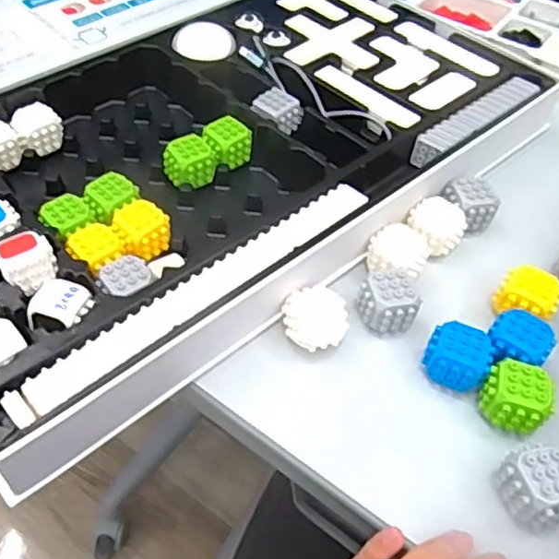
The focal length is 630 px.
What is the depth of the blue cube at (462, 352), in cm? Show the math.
Endpoints: (427, 343), (489, 370)
Real span ≈ 4.3 cm
Span in the image = √((489 − 427)² + (370 − 343)²) = 68 px
Depth = focal length × real span / span in the image = 630 × 4.3 / 68 = 39.8 cm
